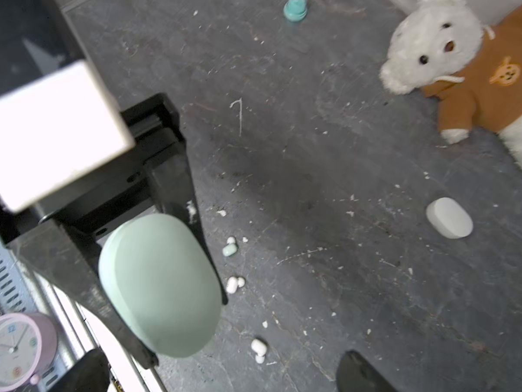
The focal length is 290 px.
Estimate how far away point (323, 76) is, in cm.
52.4
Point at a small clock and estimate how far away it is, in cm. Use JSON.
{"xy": [16, 344], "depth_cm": 36.8}
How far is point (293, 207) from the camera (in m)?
0.453
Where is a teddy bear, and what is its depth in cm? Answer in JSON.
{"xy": [490, 73], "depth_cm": 42.9}
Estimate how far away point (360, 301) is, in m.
0.413
